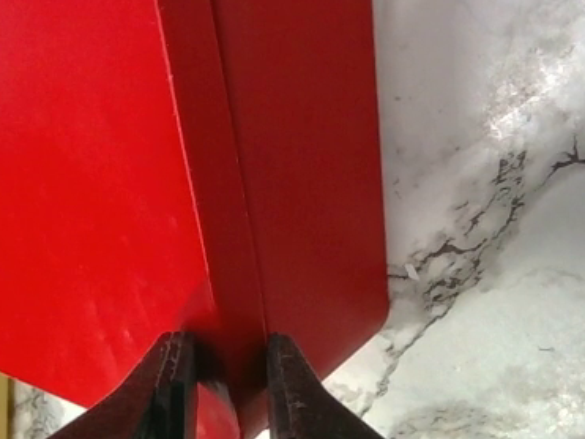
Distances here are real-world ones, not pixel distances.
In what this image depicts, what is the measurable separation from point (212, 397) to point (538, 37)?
0.344 ft

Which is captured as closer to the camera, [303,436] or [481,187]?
[303,436]

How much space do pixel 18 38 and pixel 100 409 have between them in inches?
3.53

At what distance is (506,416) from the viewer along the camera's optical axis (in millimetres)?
183

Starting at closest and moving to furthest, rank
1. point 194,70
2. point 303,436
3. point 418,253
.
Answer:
1. point 303,436
2. point 194,70
3. point 418,253

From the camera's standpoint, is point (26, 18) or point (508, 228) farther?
point (508, 228)

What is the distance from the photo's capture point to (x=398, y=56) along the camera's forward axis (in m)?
0.171

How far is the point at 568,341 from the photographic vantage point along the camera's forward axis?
167 millimetres

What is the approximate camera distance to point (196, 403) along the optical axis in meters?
0.140

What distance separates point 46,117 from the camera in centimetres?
15.1

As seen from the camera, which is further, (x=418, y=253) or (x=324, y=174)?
(x=418, y=253)

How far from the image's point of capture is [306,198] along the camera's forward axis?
15.7cm

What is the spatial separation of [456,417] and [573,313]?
0.159ft

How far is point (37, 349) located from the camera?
0.624ft

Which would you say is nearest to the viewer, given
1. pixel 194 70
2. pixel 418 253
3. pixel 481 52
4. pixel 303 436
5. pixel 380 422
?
pixel 303 436

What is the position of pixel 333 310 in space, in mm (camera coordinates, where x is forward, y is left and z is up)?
(172, -10, -23)

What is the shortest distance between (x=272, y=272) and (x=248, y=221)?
0.014 meters

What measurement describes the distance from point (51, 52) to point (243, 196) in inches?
1.98

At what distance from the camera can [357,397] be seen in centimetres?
21.2

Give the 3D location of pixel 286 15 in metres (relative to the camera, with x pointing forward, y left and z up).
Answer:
(0.145, 0.002, 0.042)

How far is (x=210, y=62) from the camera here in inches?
5.12

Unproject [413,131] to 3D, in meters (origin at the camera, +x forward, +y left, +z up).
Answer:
(0.174, -0.030, 0.022)

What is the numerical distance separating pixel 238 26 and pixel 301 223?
4.6cm
